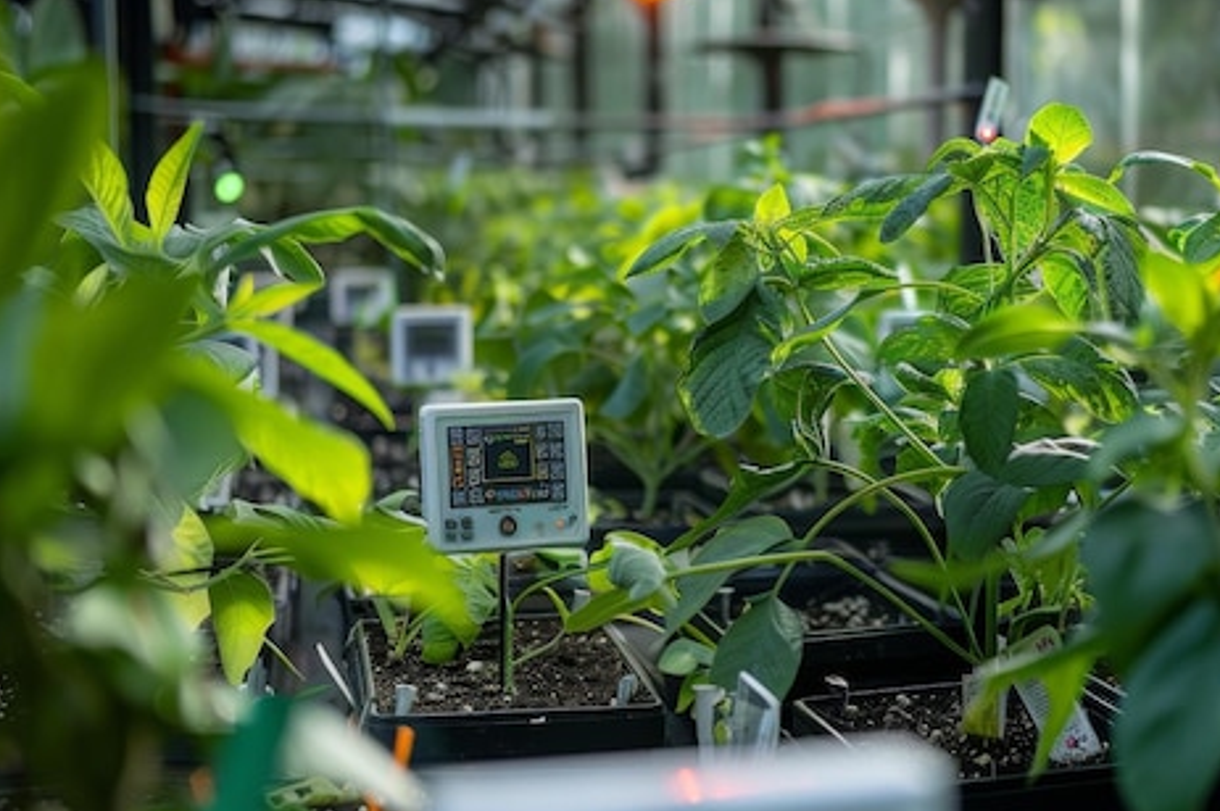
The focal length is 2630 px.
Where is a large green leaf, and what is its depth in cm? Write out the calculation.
Location: (351, 554)
Endpoints: (212, 520), (457, 585)
Apparent size = √((457 - 212)² + (585 - 520)²) = 253 px
Physical size ≈ 12.5 cm
Depth = focal length · physical size / apparent size = 2630 · 12.5 / 253 = 129.9 cm
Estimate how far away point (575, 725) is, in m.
1.822
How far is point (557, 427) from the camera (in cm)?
190.1
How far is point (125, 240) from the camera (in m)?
1.757
